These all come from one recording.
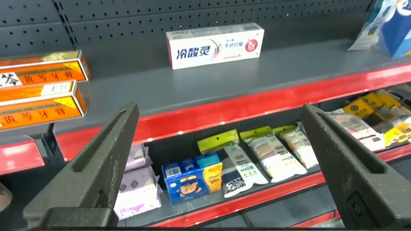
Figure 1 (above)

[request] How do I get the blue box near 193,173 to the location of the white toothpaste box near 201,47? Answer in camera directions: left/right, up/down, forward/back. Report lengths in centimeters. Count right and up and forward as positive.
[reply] [+3, +29, -17]
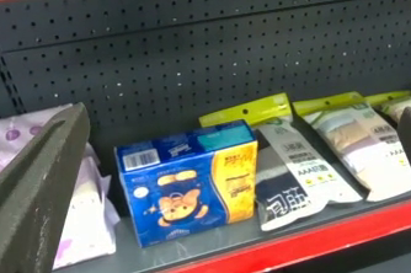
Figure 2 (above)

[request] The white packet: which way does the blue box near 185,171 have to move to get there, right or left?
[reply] right
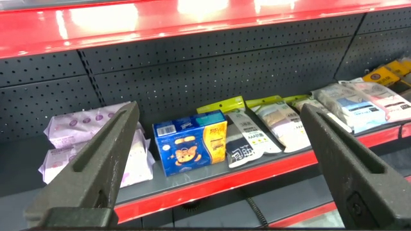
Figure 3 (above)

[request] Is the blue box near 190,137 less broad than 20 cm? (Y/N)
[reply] Y
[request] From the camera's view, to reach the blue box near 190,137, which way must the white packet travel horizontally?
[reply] left
